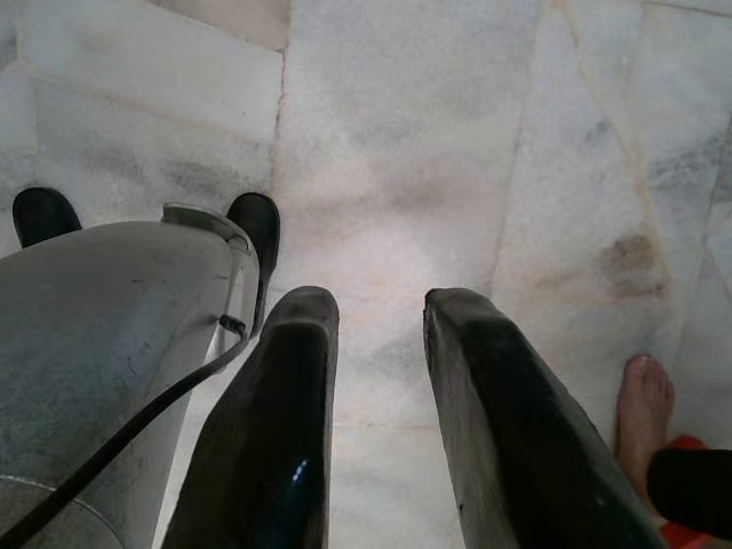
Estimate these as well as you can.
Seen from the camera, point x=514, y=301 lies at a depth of 669 millimetres.
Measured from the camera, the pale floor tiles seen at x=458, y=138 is 619 millimetres away.
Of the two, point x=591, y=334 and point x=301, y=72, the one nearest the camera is point x=301, y=72.
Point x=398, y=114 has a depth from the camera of 604 millimetres.
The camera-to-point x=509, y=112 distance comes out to 622 millimetres.
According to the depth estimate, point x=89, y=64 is 549 millimetres from the camera.
